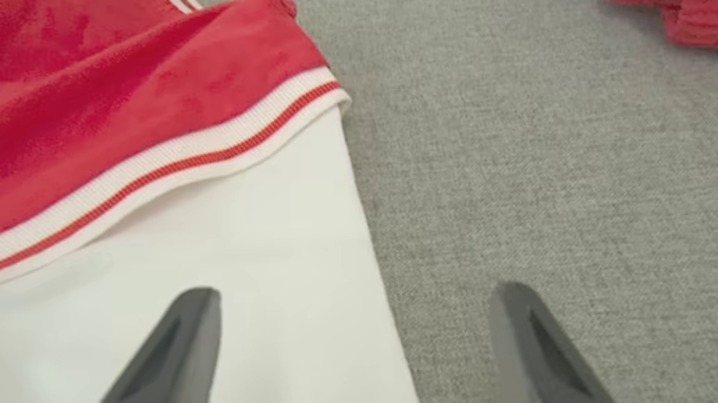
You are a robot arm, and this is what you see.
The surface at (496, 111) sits 211 millimeters from the camera.
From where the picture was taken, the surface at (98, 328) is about 157 millimeters away.
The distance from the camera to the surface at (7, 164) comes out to 182 millimeters.
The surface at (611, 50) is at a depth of 234 millimeters.
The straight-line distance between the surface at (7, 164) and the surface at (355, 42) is 122 millimeters.
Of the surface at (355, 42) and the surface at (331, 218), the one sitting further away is the surface at (355, 42).
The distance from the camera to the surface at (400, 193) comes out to 186 millimeters.
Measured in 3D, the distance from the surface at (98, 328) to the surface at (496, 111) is 129 millimeters.
